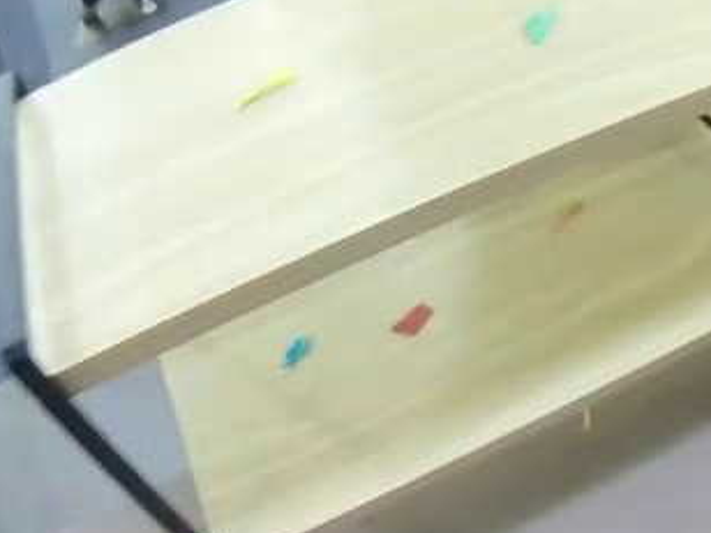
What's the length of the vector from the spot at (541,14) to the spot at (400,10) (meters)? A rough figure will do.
about 0.07 meters

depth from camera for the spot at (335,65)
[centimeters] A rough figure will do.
about 36 centimeters

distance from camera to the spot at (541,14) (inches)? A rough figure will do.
about 14 inches

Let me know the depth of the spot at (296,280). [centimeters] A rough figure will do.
about 30 centimeters

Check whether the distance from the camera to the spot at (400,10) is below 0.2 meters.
nope

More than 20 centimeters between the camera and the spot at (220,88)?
yep

